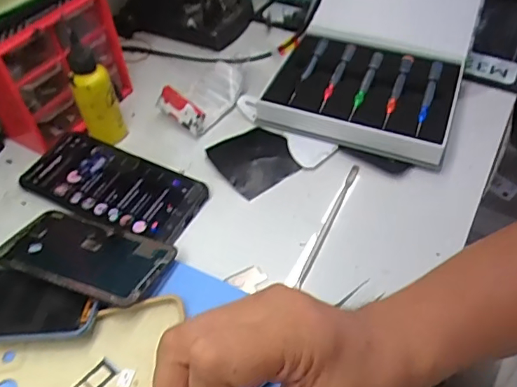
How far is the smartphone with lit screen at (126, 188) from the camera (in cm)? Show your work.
Edge pixels: (41, 156), (191, 220)
Physical size ≈ 15.3 cm
Apparent size = √((191 - 41)² + (220 - 156)²) = 163 px
Focal length ≈ 490 px
Distance = focal length × physical size / apparent size = 490 × 15.3 / 163 = 46.0 cm
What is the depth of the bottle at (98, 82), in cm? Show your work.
Edge pixels: (71, 29), (112, 145)
Physical size ≈ 11.5 cm
Apparent size = √((112 - 71)² + (145 - 29)²) = 123 px
Distance = focal length × physical size / apparent size = 490 × 11.5 / 123 = 45.8 cm
